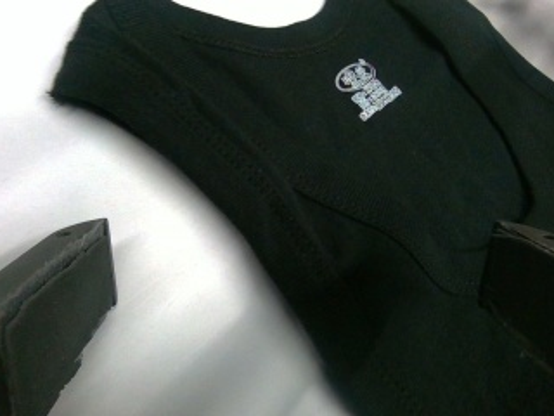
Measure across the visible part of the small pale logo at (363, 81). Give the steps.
Physical size: about 2.3 cm
Opposite edges: (351, 64), (383, 108)
Size in pixels = sqrt((383 - 351)^2 + (108 - 64)^2) = 54 px
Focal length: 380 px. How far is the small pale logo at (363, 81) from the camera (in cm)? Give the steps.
Depth = focal length * physical size / size in pixels = 380 * 2.3 / 54 = 16.2 cm
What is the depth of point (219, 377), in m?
0.10
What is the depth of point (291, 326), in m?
0.11
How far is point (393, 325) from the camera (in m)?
0.12
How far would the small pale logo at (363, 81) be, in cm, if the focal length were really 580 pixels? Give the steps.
Depth = focal length * physical size / size in pixels = 580 * 2.3 / 54 = 24.7 cm
